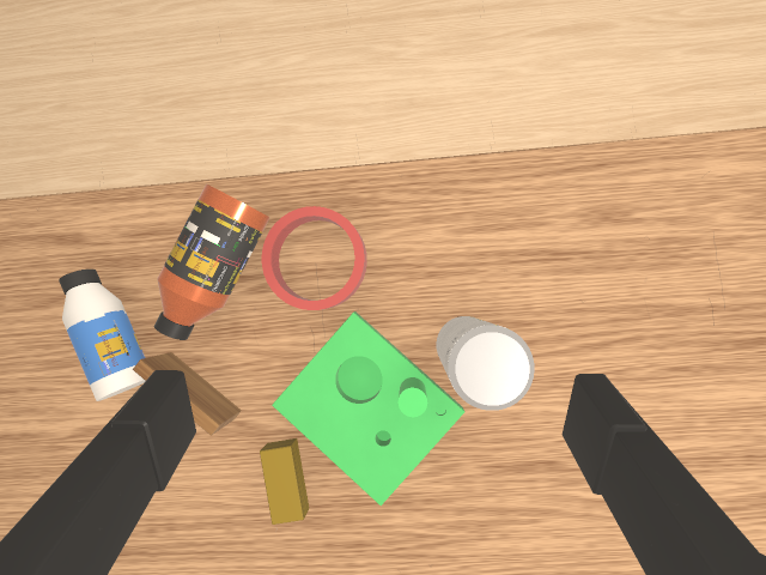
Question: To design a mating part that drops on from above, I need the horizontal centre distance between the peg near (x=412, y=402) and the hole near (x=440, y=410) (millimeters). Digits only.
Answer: 30

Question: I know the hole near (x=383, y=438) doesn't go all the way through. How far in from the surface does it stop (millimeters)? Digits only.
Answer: 15

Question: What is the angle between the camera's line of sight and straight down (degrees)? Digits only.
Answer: 4

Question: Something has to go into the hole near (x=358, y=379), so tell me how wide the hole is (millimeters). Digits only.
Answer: 43

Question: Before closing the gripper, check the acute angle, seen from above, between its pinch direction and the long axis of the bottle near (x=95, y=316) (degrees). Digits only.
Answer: 65

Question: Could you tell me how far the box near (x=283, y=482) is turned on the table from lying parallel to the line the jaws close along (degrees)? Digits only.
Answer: 79

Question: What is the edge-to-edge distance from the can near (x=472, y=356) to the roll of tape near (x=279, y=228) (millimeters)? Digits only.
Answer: 85

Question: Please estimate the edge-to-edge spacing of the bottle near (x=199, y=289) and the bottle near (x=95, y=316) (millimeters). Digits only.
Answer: 31

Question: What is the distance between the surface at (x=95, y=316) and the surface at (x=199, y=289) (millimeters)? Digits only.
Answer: 103

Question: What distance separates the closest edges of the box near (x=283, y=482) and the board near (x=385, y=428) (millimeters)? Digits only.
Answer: 13

